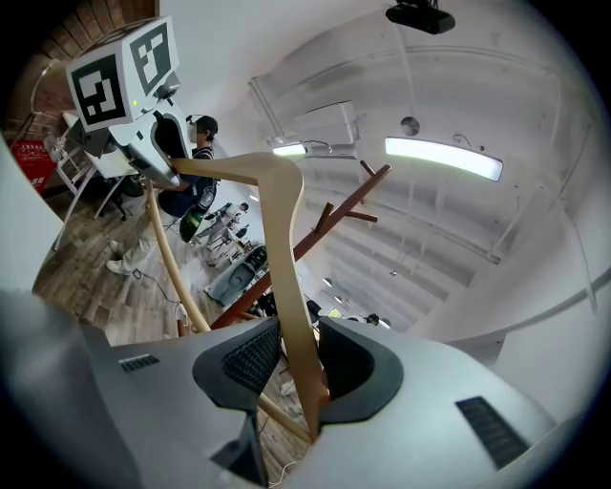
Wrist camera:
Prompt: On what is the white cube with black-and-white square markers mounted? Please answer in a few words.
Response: On another gripper device

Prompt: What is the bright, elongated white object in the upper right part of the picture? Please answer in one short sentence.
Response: It is a ceiling light.

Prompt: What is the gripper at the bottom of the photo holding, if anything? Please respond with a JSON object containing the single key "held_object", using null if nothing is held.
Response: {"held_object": "wooden hanger"}

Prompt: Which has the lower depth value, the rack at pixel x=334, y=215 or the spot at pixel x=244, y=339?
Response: Depth-wise, of the rack at pixel x=334, y=215 and the spot at pixel x=244, y=339, the nearer is the spot at pixel x=244, y=339.

